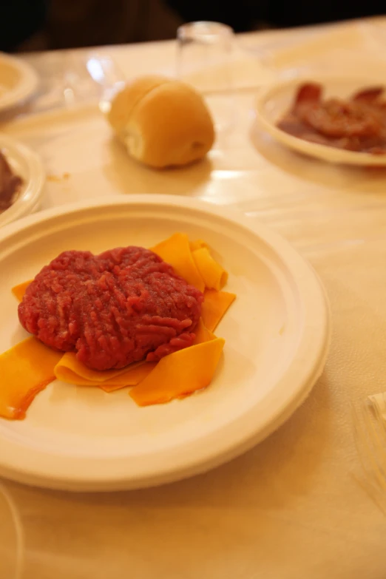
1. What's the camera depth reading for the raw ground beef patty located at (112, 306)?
36.9 centimeters
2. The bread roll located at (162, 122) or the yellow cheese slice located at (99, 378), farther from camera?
The bread roll
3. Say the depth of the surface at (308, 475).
33.0 centimeters
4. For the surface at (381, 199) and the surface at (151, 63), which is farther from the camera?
The surface at (151, 63)
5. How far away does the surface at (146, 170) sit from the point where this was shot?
53.9 centimeters
